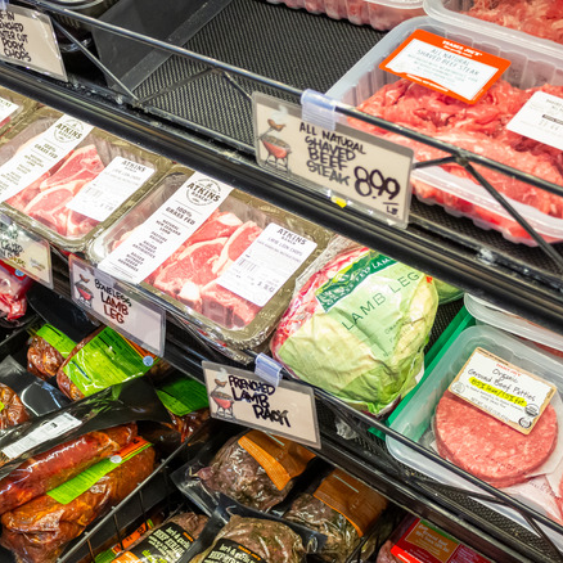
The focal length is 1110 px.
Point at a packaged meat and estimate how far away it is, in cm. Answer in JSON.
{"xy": [513, 144], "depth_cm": 76.3}
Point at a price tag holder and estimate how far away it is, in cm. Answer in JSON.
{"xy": [334, 160], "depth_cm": 71.9}
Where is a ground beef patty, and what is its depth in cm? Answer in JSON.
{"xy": [491, 442], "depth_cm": 84.6}
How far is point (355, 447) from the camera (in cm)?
88.2
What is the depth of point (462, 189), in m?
0.725
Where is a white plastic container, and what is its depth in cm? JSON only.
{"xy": [527, 75], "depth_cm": 82.3}
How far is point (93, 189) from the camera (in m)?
1.032
